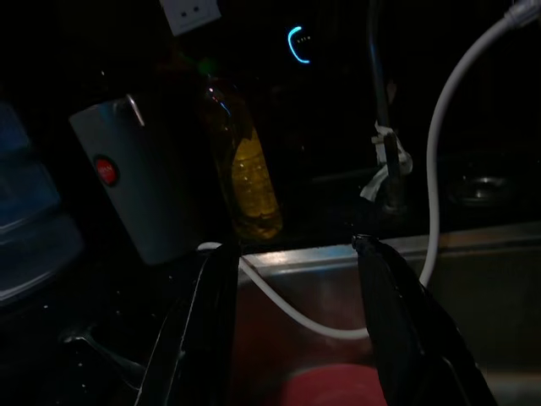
How far is the spot at pixel <46, 265> from the spot at pixel <123, 386>? In m, please. No need to be exact. Use a full sentence.
The 3D distance between the spot at pixel <46, 265> and the spot at pixel <123, 386> comes to 0.35 m.
How far is the spot at pixel <150, 372> from the spot at pixel <177, 228>? In m, please. No need to be exact. Use a full sentence.
The 3D distance between the spot at pixel <150, 372> and the spot at pixel <177, 228> comes to 0.44 m.
How far is the spot at pixel <19, 157> from the spot at pixel <142, 244>? In m, please. No need to be exact. Use a full sentence.
The 3D distance between the spot at pixel <19, 157> and the spot at pixel <142, 244> comes to 0.26 m.
Work out how far the spot at pixel <312, 296> is from the camera's viewpoint. In m, please. No need to be exact. Use a full sentence.
Along the camera's viewing axis, the spot at pixel <312, 296> is 0.45 m out.
In this picture, how far from the camera is the spot at pixel <123, 386>? In m, please. No need to be exact. Use a full sentence.
The spot at pixel <123, 386> is at a depth of 0.31 m.
depth of the spot at pixel <142, 244>
In m, please. No need to be exact. Use a full sentence.
Along the camera's viewing axis, the spot at pixel <142, 244> is 0.50 m out.
what depth is the spot at pixel <177, 228> at
In m, please. No need to be exact. Use a full sentence.
Looking through the camera, the spot at pixel <177, 228> is about 0.49 m away.
the depth at the spot at pixel <46, 265>? In m, please. No need to be exact. Use a full sentence.
The camera is separated from the spot at pixel <46, 265> by 0.56 m.
